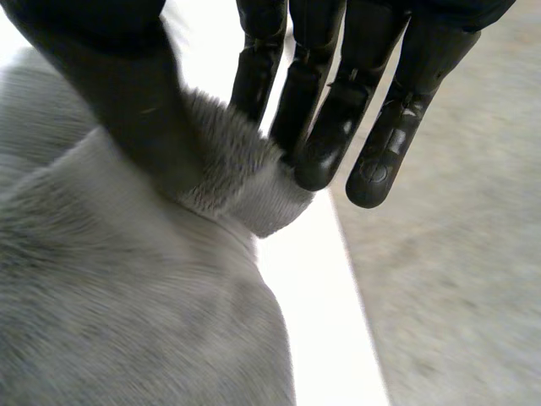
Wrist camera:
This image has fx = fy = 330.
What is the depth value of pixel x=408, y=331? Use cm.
54.8cm
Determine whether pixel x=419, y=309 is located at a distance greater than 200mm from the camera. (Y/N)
Y
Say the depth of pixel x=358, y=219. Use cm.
64.0cm
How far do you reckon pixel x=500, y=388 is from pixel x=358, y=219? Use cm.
32.7cm
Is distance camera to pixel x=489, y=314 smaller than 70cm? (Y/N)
Y
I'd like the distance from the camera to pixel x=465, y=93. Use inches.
23.3in
